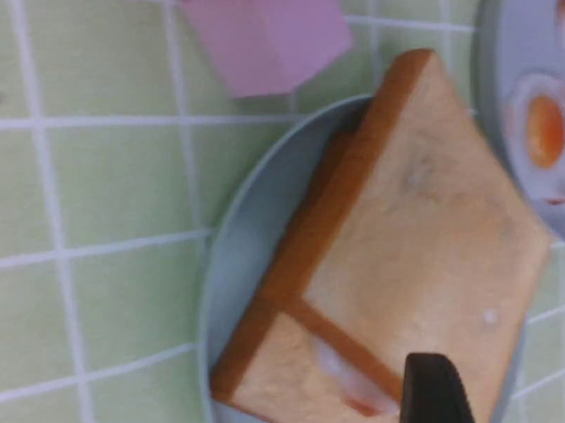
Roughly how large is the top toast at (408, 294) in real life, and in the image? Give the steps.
True size: about 9.9 cm
Edge pixels: (360, 371), (495, 157)
Size in the image = sqrt((495 - 360)^2 + (371 - 157)^2) = 253 px
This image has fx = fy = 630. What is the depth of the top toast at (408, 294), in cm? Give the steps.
Depth = focal length * true size / size in the image = 630 * 9.9 / 253 = 24.7 cm
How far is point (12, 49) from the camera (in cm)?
17.6
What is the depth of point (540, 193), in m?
0.337
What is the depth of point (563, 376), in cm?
37.7
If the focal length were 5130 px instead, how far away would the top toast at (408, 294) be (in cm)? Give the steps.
Depth = focal length * true size / size in the image = 5130 * 9.9 / 253 = 200.7 cm
